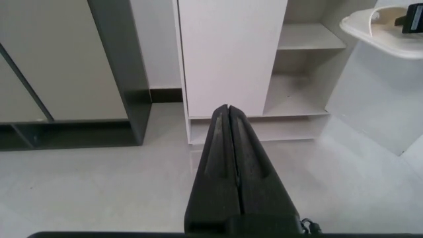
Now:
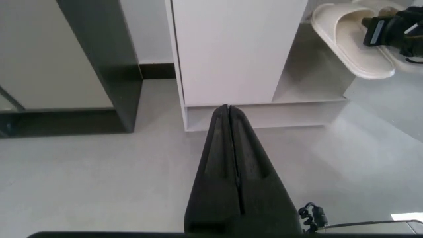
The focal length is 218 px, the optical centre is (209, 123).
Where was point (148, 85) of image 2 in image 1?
[156, 108]
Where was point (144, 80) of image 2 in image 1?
[153, 104]
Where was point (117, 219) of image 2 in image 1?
[125, 219]
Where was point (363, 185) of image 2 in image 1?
[352, 190]
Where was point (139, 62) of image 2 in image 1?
[150, 87]
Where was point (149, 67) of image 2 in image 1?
[157, 92]
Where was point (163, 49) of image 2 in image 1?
[170, 75]
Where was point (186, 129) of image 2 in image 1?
[189, 142]
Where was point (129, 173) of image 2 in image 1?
[137, 179]
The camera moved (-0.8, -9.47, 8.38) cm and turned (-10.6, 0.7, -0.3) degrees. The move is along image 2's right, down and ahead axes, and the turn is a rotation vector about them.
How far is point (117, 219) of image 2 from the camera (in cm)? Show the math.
Same point in image 1: (125, 219)
Lens distortion: small
Without the rotation = (125, 219) rotated by (10.6, -0.7, 0.3) degrees = (127, 174)
Parallax in y = 174 − 219 = -45 px
Pixels from centre = 174 − 123 = 51 px
Depth = (focal length × move down − pixels from centre × move ahead) / parallax = (218 × (-9.47) − 51 × 8.38) / (-45) = (-2064.46 − 427.38) / (-45) = -2491.84 / (-45) = 55.4 cm
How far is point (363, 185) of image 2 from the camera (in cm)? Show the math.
Same point in image 1: (352, 190)
Lens distortion: small
Without the rotation = (352, 190) rotated by (10.6, -0.7, 0.3) degrees = (343, 148)
Parallax in y = 148 − 185 = -37 px
Pixels from centre = 148 − 123 = 25 px
Depth = (focal length × move down − pixels from centre × move ahead) / parallax = (218 × (-9.47) − 25 × 8.38) / (-37) = (-2064.46 − 209.5) / (-37) = -2273.96 / (-37) = 61.5 cm
